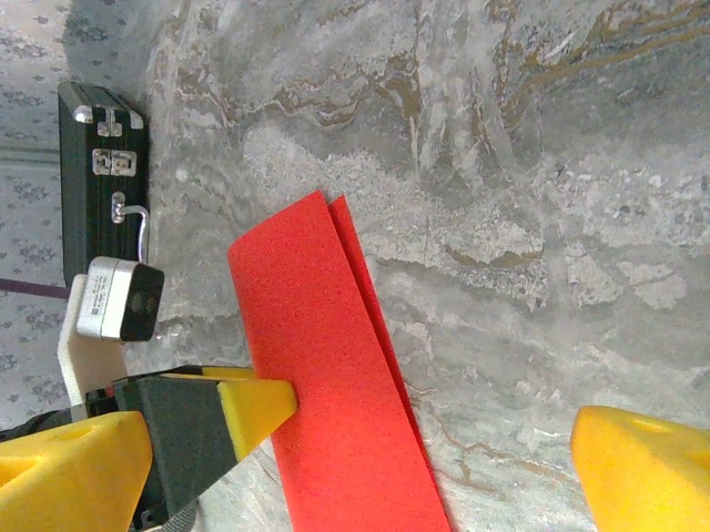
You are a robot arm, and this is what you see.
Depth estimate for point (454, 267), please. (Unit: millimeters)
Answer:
170 millimeters
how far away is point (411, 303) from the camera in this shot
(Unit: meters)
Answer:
0.189 meters
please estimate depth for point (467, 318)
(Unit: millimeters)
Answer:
166 millimeters
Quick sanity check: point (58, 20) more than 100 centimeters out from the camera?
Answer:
No
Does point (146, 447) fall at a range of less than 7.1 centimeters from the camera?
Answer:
No
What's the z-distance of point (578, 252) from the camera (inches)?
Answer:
5.2 inches
